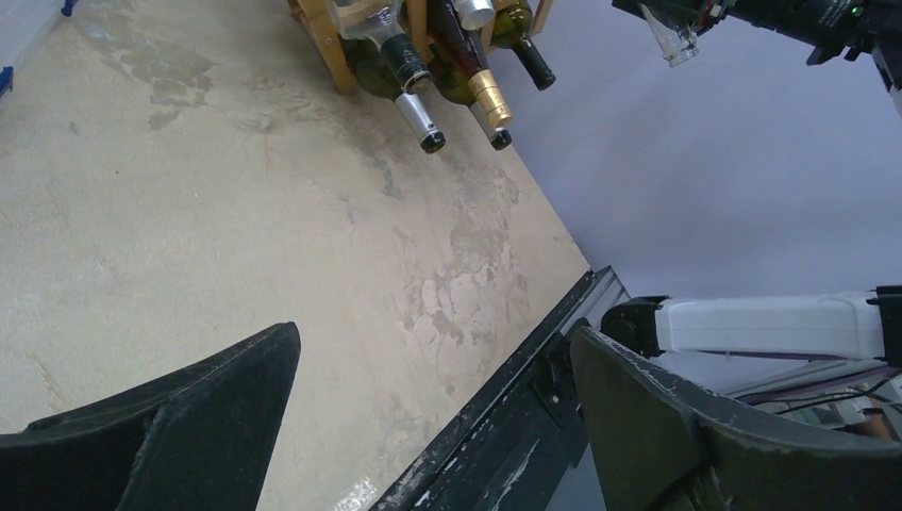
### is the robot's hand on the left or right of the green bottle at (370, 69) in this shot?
Right.

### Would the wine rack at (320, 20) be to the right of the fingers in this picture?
No.

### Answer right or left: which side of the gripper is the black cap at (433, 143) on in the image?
Left.

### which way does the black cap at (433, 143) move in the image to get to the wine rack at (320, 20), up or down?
Up.

